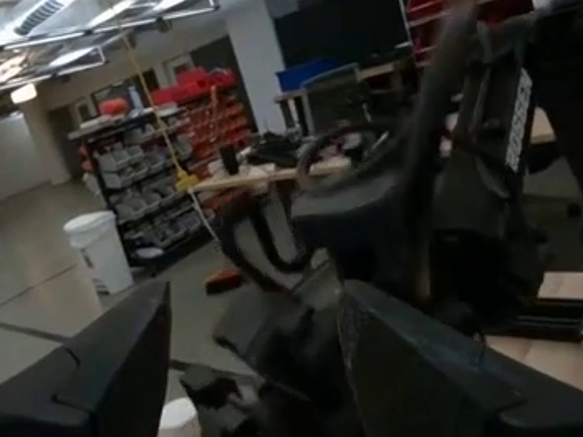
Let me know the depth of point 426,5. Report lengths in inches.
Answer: 160.4 in
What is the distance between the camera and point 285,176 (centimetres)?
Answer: 254.0 cm
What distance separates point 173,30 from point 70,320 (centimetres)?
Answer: 326.3 cm
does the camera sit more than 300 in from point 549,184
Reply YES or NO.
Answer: NO
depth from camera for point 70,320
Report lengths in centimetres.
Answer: 346.7 cm
